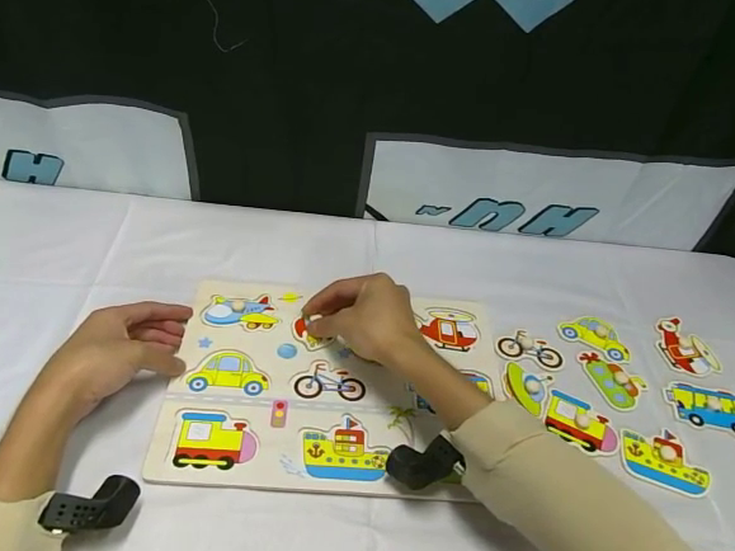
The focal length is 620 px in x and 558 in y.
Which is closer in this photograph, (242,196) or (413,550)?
(413,550)

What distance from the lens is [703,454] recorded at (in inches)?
22.51

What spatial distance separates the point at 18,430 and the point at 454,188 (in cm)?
49.0

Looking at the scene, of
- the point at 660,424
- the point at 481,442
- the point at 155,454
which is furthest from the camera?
the point at 660,424

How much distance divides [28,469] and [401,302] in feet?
0.986

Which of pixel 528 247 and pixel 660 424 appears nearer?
pixel 660 424

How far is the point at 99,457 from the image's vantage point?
1.621 feet

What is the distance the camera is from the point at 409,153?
652 mm

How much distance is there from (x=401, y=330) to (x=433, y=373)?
49 mm

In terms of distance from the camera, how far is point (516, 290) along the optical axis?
0.692 metres

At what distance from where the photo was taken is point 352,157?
25.64 inches

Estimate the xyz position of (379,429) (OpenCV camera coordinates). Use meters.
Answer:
(0.009, 0.142, 0.544)

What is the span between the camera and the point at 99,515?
43.1 centimetres

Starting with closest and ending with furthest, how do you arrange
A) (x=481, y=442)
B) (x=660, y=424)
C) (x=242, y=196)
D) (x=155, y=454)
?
(x=481, y=442) → (x=155, y=454) → (x=660, y=424) → (x=242, y=196)

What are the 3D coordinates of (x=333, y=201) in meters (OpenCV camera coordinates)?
(-0.040, -0.098, 0.715)

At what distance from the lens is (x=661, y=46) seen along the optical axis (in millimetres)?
543

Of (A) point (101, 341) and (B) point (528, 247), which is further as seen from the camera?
(B) point (528, 247)

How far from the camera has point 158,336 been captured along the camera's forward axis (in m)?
0.572

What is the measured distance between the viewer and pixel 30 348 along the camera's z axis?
55.4 cm

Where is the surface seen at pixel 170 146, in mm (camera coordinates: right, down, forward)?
(-215, -158, 654)

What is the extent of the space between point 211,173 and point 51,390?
33.1cm

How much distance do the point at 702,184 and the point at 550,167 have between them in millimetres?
177

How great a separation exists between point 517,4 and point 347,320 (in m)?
0.336
